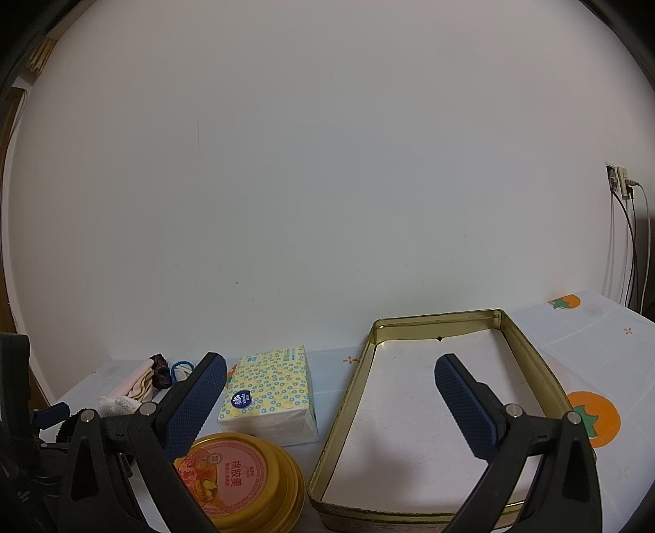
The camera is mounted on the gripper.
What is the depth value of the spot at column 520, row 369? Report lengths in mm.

227 mm

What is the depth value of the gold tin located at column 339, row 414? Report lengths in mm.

201 mm

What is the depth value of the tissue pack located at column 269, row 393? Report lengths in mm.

221 mm

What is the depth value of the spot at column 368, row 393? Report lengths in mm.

266 mm

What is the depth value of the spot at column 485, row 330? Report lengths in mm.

325 mm

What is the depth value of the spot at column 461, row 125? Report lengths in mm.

266 mm

